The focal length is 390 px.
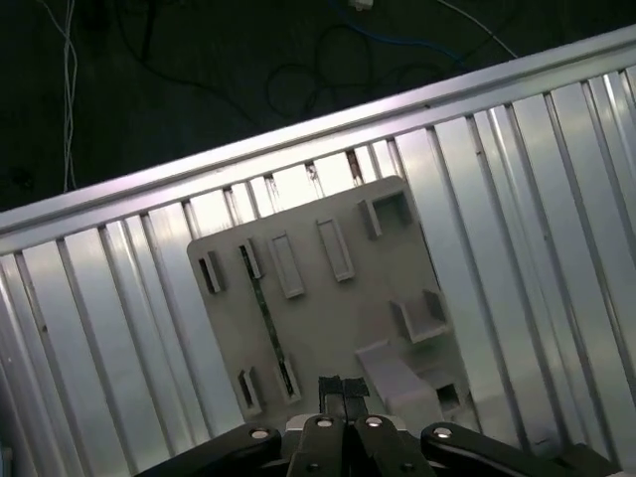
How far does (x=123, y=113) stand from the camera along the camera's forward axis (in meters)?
1.167

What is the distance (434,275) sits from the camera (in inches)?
14.24

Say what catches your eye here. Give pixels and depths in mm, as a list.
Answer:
- grey tray (318,329): 357 mm

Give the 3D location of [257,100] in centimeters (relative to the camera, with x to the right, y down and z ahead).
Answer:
(-18.1, -42.9, 118.0)

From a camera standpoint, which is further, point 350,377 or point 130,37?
point 130,37

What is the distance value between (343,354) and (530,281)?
19.1 cm

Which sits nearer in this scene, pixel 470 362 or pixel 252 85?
pixel 470 362

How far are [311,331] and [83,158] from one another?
3.655ft

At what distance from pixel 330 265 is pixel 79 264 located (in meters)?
0.230

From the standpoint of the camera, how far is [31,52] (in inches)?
45.73

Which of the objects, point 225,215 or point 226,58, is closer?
point 225,215

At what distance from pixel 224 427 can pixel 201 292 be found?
127 mm

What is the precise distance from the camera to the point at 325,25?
1192mm

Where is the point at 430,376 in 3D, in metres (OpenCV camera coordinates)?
(0.097, 0.114, 0.338)

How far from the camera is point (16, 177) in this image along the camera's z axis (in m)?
1.159

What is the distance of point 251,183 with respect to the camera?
1.191 ft

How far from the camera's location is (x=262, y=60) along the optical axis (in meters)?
1.182

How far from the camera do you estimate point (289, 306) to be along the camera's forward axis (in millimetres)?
356
